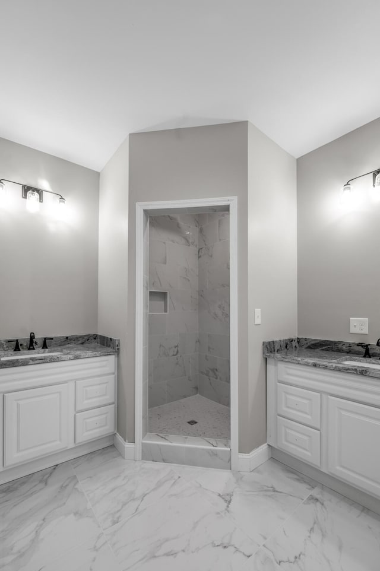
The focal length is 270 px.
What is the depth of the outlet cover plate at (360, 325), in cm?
210.4
